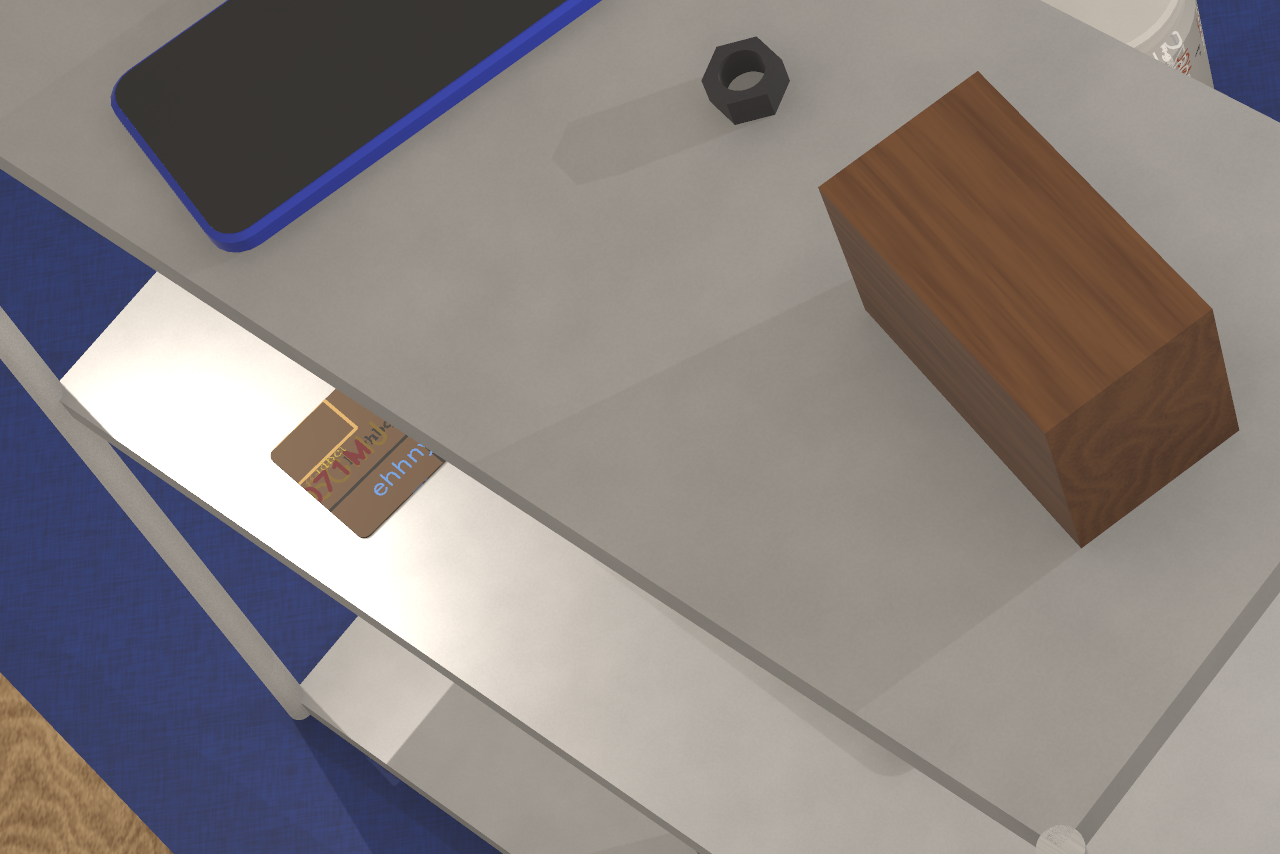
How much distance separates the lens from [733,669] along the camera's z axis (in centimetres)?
117.2

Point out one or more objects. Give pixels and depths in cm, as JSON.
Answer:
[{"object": "nut", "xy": [741, 63], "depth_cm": 95.1}]

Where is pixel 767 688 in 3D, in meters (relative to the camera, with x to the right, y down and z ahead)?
(0.042, 0.086, 1.165)

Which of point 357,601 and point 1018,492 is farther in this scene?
point 357,601

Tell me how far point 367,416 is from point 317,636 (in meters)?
0.311

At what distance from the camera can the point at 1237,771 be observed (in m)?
1.110

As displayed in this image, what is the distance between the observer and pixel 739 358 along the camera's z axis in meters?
0.912

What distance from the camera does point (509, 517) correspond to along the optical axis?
1.221 m

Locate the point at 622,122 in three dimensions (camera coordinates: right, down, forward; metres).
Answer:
(-0.005, -0.082, 0.957)

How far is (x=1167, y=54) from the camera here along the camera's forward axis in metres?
1.425

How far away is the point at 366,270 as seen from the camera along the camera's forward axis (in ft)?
3.131

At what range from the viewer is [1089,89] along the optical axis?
0.924 meters

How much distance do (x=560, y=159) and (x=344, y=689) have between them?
599mm

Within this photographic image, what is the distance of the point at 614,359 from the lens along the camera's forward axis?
3.021 feet

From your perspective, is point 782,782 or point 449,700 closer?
point 782,782

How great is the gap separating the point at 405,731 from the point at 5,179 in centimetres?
38.8

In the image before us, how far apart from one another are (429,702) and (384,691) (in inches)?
0.85

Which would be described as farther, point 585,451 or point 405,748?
point 405,748
